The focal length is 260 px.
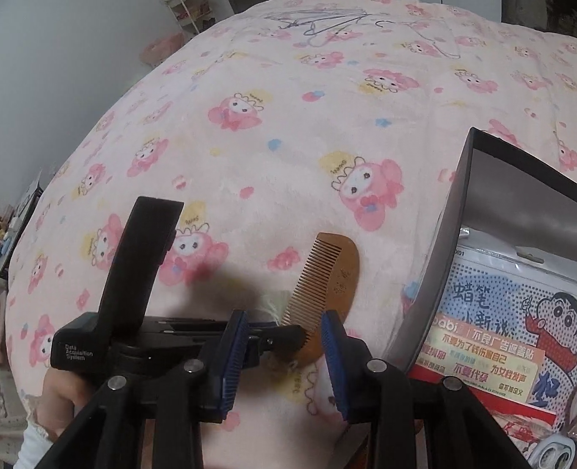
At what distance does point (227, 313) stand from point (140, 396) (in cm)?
16.5

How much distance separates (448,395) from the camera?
0.056 metres

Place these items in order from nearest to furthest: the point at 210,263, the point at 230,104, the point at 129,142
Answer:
the point at 210,263 < the point at 230,104 < the point at 129,142

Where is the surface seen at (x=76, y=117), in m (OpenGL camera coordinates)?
(-1.453, 0.834, -1.224)

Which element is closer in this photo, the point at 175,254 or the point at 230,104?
the point at 175,254

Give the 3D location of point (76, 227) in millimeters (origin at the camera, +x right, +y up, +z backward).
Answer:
(-352, 17, -331)

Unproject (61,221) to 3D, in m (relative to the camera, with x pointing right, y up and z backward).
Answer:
(-0.434, 0.032, -0.359)

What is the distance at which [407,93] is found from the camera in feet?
0.988

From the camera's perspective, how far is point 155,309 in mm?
239

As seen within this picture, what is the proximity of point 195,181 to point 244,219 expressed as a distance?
9.8 cm

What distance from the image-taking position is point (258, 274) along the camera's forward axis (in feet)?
0.763

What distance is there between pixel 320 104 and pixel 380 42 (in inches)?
10.76

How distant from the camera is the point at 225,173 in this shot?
0.300 metres

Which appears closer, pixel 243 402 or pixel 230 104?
pixel 243 402

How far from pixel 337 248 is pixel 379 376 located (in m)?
0.160

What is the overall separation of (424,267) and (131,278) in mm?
212

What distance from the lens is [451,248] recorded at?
0.106 metres

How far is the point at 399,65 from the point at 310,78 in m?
0.155

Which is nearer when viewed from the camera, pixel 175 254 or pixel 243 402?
pixel 243 402

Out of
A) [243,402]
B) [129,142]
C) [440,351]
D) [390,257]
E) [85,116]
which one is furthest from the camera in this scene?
[85,116]

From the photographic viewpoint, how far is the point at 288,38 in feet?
1.609

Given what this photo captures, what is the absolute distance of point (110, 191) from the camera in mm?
346

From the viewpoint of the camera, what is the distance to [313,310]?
203 millimetres
